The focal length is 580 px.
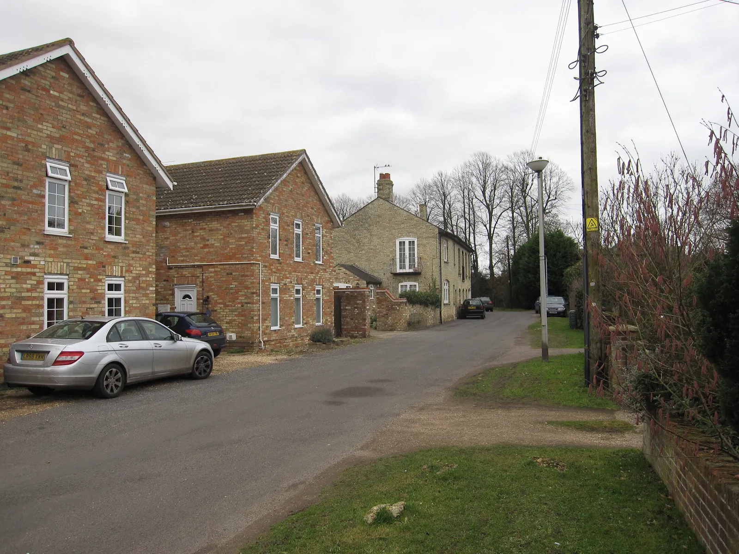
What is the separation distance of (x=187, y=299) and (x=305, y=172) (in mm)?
7354

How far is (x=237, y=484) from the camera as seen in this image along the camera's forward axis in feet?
20.3

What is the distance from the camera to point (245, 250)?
21.1m

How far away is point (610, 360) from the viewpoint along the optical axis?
9375 millimetres

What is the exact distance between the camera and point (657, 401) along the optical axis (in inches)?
211

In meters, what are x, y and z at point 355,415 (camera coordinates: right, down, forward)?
(-0.23, 2.31, 9.61)

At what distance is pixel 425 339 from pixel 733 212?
23.3m

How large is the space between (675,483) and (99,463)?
6.24m

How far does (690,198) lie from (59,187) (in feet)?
47.8

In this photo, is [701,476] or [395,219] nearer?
[701,476]

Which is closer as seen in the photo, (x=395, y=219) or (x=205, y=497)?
(x=205, y=497)

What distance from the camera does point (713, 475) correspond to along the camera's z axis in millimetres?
3799

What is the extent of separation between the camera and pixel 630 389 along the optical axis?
5.09 metres

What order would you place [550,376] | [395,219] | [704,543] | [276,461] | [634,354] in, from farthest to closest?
[395,219]
[550,376]
[276,461]
[634,354]
[704,543]

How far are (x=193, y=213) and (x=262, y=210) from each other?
2.82 m

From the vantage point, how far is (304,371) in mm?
15289

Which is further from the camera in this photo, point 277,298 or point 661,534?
point 277,298

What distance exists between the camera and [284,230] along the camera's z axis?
23172mm

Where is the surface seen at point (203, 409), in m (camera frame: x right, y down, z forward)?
(-2.94, 2.34, 10.23)

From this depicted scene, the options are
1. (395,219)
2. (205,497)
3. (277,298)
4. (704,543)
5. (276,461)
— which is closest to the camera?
(704,543)

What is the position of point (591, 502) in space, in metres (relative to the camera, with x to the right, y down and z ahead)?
(1.88, 1.91, 4.88)

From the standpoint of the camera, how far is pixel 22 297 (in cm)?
1333

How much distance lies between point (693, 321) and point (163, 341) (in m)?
11.0
